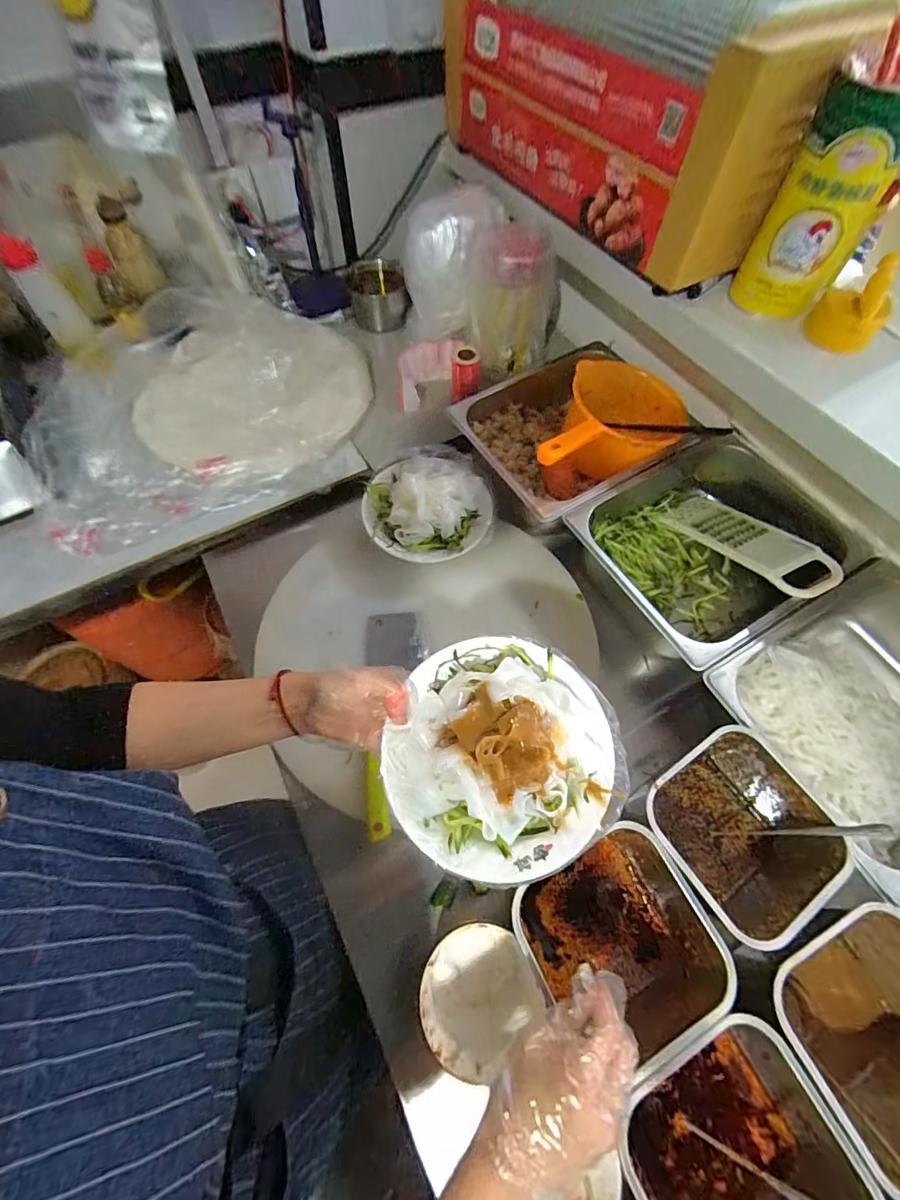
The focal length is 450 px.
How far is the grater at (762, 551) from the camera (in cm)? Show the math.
Edge pixels: (663, 502), (835, 588)
Physical size ≈ 27.2 cm
Apparent size = √((835 - 663)² + (588 - 502)²) = 192 px
Depth = focal length × physical size / apparent size = 450 × 27.2 / 192 = 63.8 cm
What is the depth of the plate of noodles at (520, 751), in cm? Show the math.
Edge pixels: (503, 636), (505, 889)
Physical size ≈ 20.3 cm
Apparent size = √((505 - 503)² + (889 - 636)²) = 253 px
Depth = focal length × physical size / apparent size = 450 × 20.3 / 253 = 36.1 cm
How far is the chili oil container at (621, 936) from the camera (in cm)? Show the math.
Edge pixels: (571, 864), (688, 1040)
Physical size ≈ 20.7 cm
Apparent size = √((688 - 571)² + (1040 - 864)²) = 211 px
Depth = focal length × physical size / apparent size = 450 × 20.7 / 211 = 44.1 cm
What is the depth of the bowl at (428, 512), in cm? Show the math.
Edge pixels: (361, 505), (494, 505)
Physical size ≈ 19.5 cm
Apparent size = 494 - 361 = 133 px
Depth = focal length × physical size / apparent size = 450 × 19.5 / 133 = 66.0 cm
